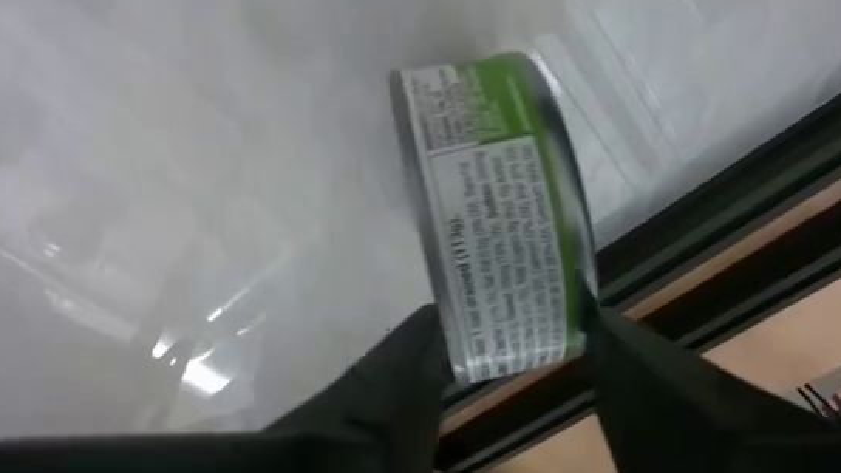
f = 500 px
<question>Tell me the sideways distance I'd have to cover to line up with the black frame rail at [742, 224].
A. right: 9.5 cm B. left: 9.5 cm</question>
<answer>A</answer>
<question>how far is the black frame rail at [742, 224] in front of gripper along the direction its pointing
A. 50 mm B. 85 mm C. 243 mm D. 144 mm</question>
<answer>B</answer>
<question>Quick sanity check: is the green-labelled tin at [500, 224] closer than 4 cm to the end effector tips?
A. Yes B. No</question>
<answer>A</answer>
